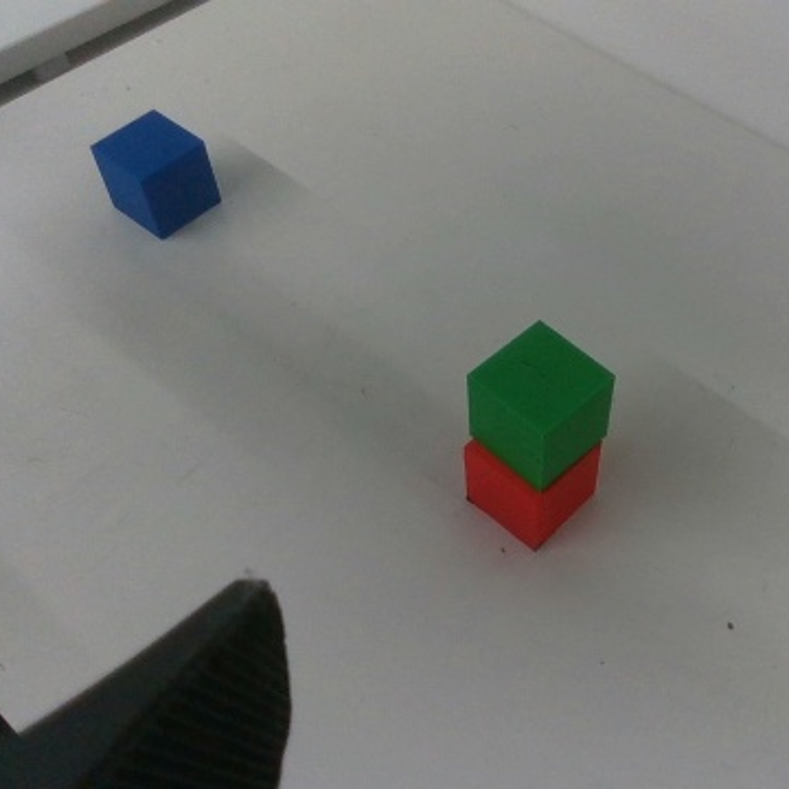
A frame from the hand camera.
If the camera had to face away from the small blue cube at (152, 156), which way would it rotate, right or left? right
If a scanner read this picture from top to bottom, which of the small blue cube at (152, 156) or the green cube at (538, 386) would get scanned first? the small blue cube
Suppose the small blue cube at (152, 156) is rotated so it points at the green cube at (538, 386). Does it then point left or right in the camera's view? right
